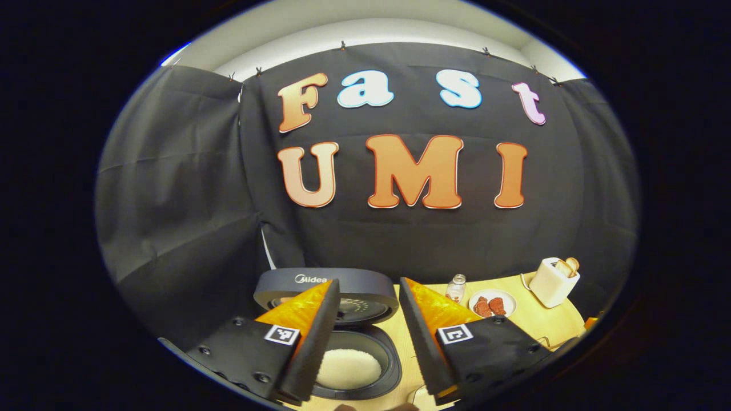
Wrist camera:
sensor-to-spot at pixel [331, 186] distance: 749 millimeters
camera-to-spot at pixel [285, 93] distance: 693 millimeters
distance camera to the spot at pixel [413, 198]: 661 millimeters
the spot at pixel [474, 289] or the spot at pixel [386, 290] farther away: the spot at pixel [474, 289]
